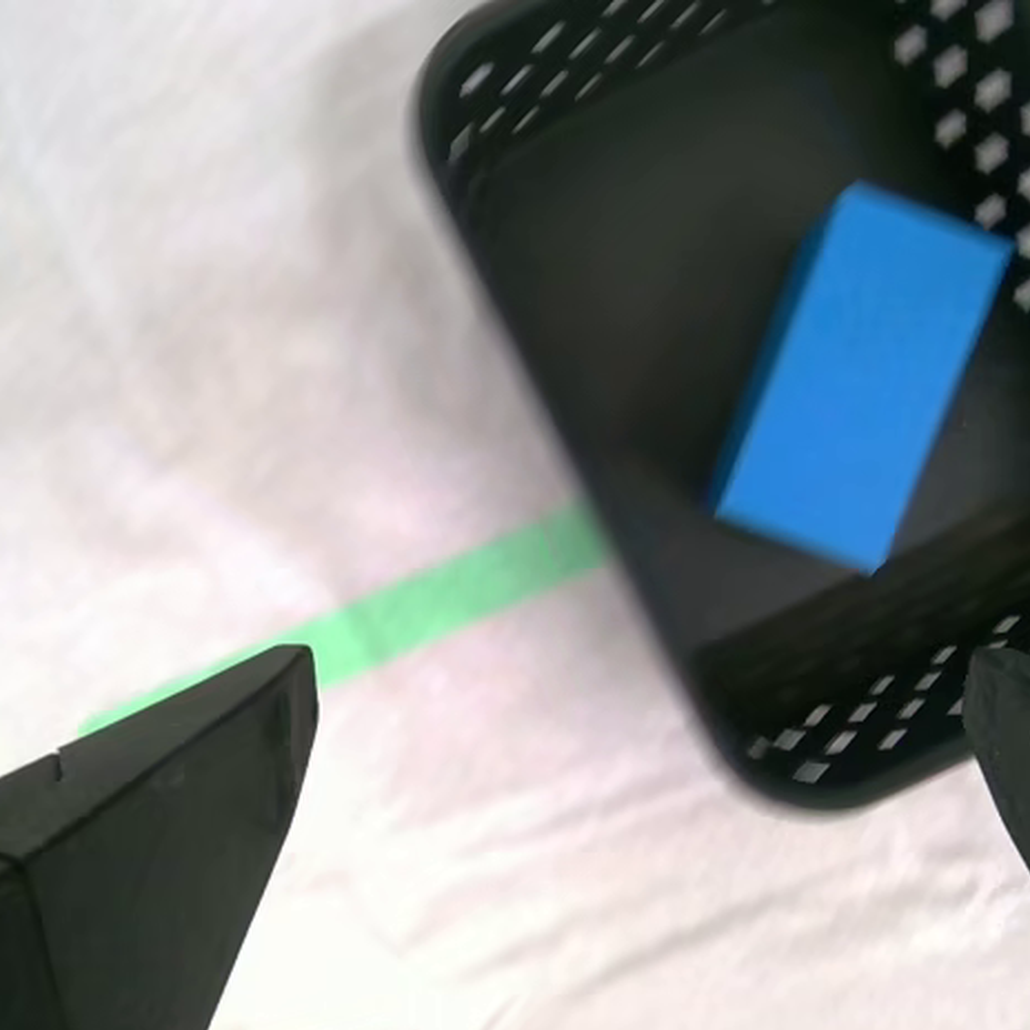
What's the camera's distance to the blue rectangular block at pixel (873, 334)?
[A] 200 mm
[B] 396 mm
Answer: A
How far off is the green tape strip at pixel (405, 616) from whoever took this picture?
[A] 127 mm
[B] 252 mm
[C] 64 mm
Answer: B
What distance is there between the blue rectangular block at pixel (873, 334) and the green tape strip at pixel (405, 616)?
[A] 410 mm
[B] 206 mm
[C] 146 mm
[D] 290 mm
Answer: C
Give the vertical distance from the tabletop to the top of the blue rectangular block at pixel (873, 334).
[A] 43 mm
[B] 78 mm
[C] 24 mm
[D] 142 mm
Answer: A
